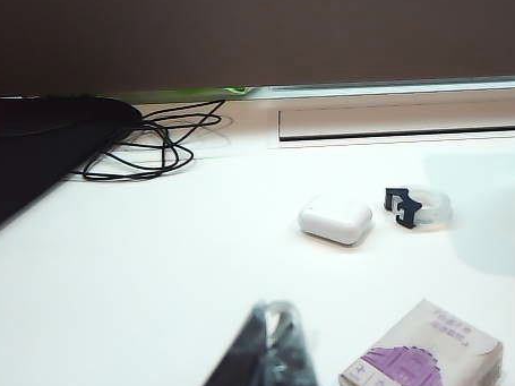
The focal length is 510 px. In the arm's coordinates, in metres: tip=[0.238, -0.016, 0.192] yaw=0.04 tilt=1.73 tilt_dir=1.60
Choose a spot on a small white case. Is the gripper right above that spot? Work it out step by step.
Small white case: pixel (335, 220)
Going straight down, the gripper lands: below the image
Error right in the image ≈ 0.014 m
Error up in the image ≈ 0.281 m
Image right, in the arm's axes = (cos(yaw), sin(yaw)) = (cos(0.04), sin(0.04)) = (0.999, 0.040)
Image up, in the arm's axes = (-sin(yaw), cos(yaw)) = (-0.040, 0.999)
Move = error right · image right + error up · image up = 0.014 · (0.999, 0.040) + 0.281 · (-0.040, 0.999) = (0.003, 0.281) m
Target = tip + move = (0.238, -0.016) + (0.003, 0.281) = (0.241, 0.265) m
Length of the move = √(0.003² + 0.281²) = 0.281 m
Lined up (within 0.02 m)? 0.281 ≥ 0.02, so no
